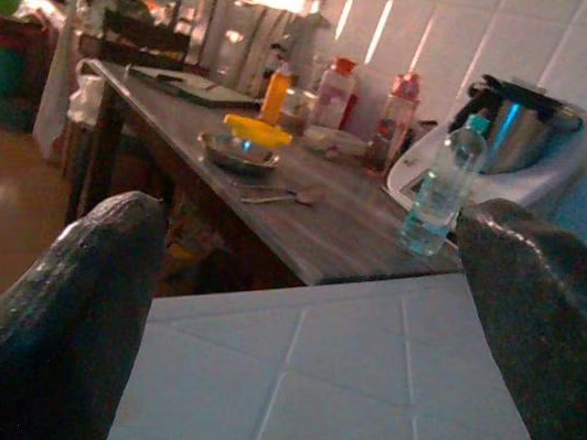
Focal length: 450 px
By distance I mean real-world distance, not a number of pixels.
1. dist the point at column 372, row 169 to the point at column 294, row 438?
about 898 millimeters
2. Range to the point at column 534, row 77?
about 985 millimeters
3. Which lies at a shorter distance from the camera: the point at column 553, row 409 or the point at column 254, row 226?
the point at column 553, row 409
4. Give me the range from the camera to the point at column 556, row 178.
about 782 millimeters
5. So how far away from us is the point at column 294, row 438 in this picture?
about 287 millimeters
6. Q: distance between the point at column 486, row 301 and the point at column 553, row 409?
about 23 millimeters
